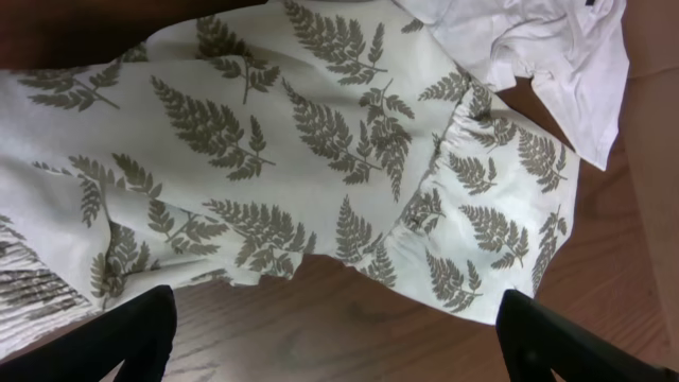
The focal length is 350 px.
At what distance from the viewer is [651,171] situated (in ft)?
1.358

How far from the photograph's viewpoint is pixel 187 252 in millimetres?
233

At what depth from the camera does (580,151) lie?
0.400 metres

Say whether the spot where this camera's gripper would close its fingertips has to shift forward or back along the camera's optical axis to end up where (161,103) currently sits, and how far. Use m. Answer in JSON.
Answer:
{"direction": "forward", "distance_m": 0.118}

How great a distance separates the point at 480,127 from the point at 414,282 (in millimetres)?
163

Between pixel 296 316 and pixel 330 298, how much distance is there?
3.4cm

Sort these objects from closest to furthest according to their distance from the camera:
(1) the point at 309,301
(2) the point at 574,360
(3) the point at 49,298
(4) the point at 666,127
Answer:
(2) the point at 574,360, (3) the point at 49,298, (1) the point at 309,301, (4) the point at 666,127

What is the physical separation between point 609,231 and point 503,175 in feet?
0.653

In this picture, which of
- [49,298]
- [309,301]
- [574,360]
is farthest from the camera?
[309,301]

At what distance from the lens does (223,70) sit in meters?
0.232

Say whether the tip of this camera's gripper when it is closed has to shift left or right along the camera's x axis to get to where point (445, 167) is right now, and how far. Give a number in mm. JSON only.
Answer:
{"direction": "right", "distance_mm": 105}

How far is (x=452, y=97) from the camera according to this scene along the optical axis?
32.5 cm

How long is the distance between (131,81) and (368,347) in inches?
11.44

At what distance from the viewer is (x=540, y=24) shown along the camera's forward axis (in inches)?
13.97

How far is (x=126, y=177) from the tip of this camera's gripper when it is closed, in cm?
16.8

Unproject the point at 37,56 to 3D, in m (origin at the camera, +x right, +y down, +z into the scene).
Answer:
(-0.212, -0.094, 0.242)

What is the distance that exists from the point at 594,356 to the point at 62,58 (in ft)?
1.088

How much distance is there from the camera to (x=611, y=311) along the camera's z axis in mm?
423

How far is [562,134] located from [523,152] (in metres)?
0.091

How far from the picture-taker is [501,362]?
0.374 meters

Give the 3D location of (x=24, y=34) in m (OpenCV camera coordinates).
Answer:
(-0.218, -0.109, 0.240)

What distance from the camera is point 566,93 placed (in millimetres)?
385

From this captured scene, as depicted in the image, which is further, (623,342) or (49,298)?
(623,342)

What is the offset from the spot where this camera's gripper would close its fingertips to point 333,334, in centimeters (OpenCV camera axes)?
(-0.2, 9.8, 21.9)

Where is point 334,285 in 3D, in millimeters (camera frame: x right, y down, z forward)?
(-1, 88, 314)

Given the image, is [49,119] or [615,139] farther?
[615,139]

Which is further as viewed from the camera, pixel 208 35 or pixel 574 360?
pixel 208 35
